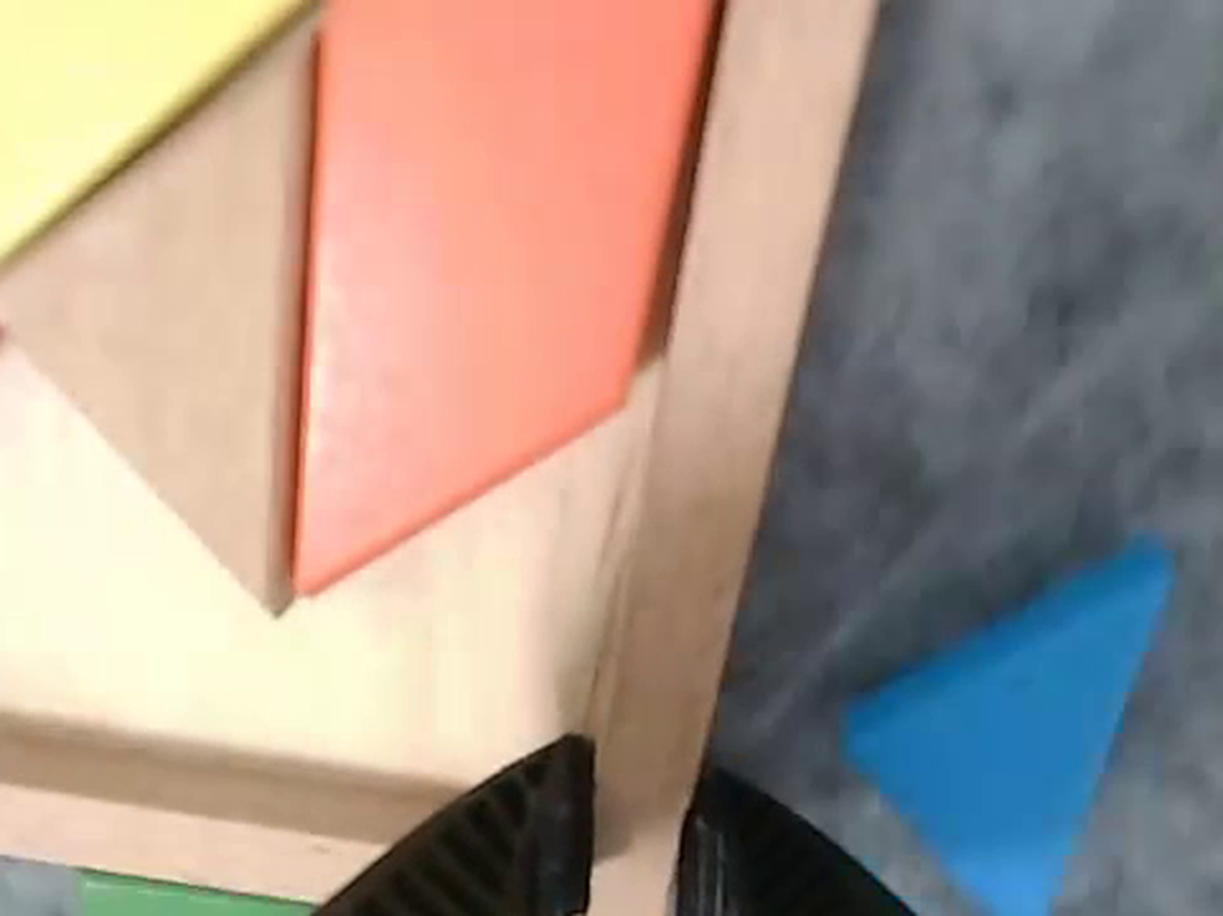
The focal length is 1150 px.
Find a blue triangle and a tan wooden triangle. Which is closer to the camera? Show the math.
Blue triangle: pixel (985, 744), depth ≈ 11.3 cm
Tan wooden triangle: pixel (158, 304), depth ≈ 9.3 cm
Compare the depths: 9.3 < 11.3
Answer: tan wooden triangle
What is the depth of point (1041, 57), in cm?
8.8
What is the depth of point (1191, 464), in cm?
10.5
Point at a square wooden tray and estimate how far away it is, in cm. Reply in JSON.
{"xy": [80, 698], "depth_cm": 12.5}
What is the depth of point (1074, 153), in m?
0.092
